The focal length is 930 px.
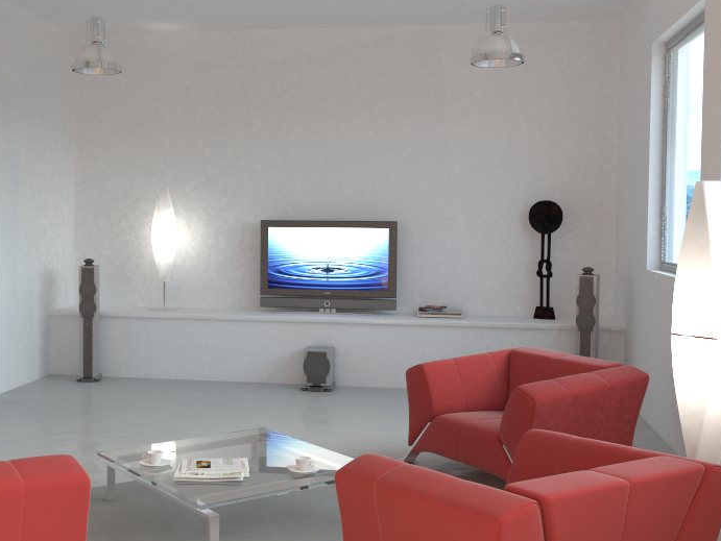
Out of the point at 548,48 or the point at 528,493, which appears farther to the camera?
the point at 548,48

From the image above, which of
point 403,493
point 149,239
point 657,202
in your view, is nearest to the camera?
point 403,493

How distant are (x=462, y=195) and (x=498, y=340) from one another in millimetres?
1515

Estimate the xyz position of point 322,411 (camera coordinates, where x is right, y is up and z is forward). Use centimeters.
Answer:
(-31, -116, 764)

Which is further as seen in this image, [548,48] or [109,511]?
[548,48]

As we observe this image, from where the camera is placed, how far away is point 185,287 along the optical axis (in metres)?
9.54

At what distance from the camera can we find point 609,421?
542cm

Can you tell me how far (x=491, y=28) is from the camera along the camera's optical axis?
6616 mm

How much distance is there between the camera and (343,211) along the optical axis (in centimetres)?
934

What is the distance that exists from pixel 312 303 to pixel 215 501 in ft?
16.5

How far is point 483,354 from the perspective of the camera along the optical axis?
242 inches

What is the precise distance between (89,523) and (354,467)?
1899 millimetres

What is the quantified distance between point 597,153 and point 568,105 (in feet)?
1.77

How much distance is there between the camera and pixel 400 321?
28.5 ft

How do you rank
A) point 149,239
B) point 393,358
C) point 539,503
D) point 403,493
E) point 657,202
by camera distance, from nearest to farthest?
point 539,503
point 403,493
point 657,202
point 393,358
point 149,239

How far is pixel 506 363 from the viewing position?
6190mm

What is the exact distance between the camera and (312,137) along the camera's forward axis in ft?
30.6

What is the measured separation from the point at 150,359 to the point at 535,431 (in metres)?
5.68

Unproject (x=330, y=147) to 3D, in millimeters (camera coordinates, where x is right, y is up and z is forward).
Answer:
(-307, 1241, 9311)

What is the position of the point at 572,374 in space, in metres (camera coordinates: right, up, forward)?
(1.28, -0.63, 5.72)

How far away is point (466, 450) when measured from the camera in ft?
17.9

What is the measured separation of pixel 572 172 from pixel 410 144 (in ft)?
5.18

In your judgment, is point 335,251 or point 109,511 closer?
point 109,511
